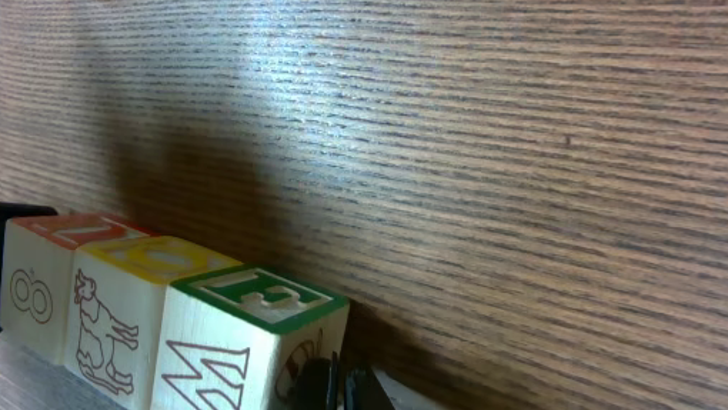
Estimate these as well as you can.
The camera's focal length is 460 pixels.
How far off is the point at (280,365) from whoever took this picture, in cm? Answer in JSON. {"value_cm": 8.0}
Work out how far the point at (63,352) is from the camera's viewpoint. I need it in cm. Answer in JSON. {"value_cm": 9.8}
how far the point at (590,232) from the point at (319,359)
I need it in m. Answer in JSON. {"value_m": 0.054}
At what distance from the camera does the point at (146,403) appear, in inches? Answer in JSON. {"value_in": 3.5}
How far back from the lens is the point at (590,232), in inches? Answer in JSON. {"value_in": 3.2}
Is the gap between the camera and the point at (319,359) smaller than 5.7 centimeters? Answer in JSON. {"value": false}
